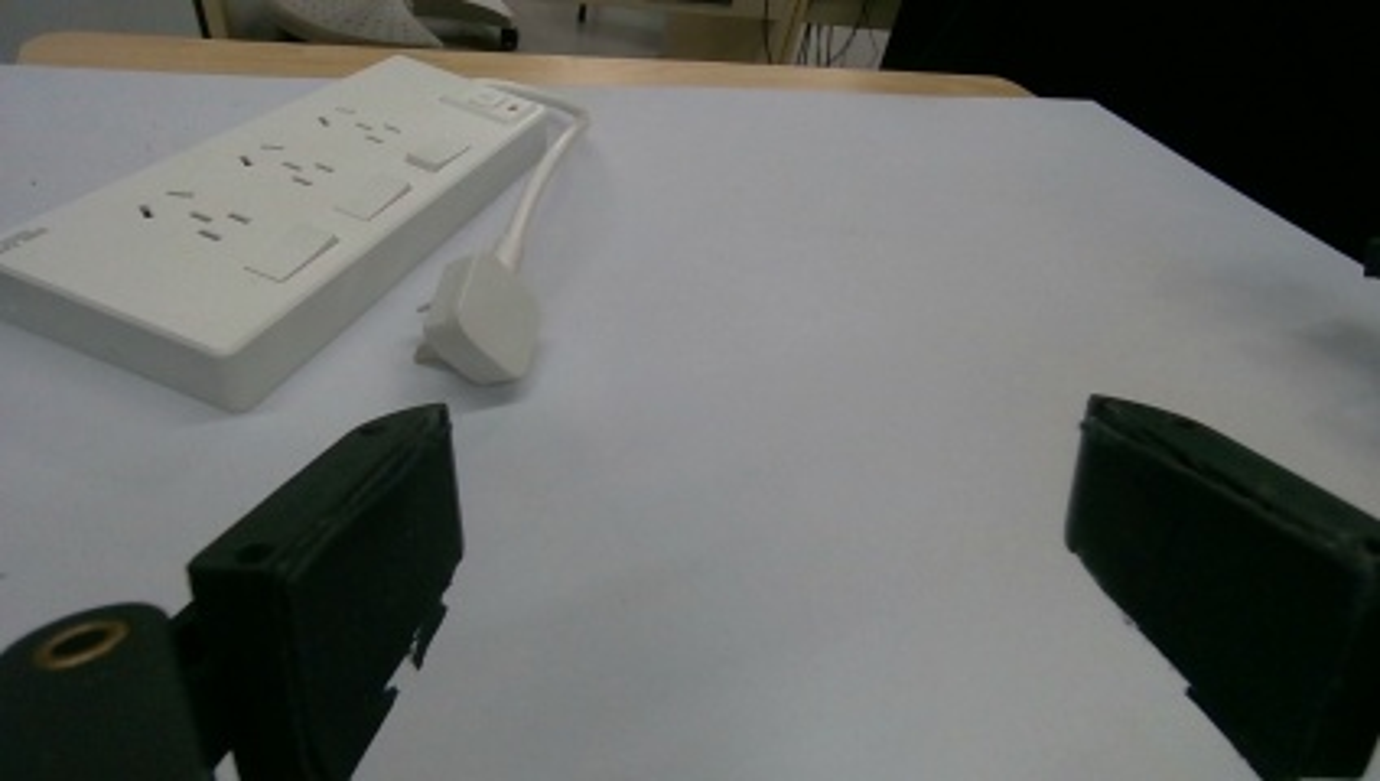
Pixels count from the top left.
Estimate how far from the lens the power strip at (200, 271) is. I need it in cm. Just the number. 22.0
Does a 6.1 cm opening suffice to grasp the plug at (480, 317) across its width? yes
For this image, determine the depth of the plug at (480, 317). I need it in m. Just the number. 0.227
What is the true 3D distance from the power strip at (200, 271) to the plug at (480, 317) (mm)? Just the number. 88
